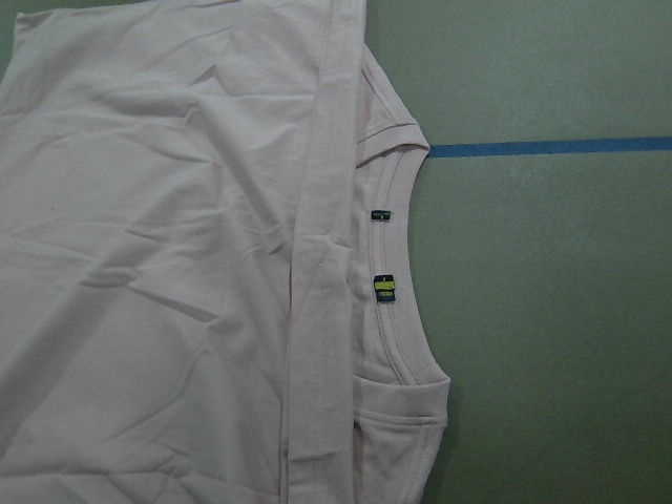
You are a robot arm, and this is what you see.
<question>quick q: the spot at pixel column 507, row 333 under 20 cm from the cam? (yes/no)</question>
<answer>no</answer>
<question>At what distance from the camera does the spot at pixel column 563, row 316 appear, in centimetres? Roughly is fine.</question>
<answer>Estimated at 27 cm.</answer>
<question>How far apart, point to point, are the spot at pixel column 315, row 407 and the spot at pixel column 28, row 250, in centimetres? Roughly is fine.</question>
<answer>That's roughly 24 cm.</answer>
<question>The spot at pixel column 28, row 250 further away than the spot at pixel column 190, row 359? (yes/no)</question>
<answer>yes</answer>
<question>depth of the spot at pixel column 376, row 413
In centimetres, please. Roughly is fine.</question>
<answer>That's 27 cm.</answer>
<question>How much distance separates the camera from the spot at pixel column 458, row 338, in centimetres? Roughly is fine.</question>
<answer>About 28 cm from the camera.</answer>
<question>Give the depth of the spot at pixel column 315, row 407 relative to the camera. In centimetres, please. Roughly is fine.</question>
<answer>That's 27 cm.</answer>
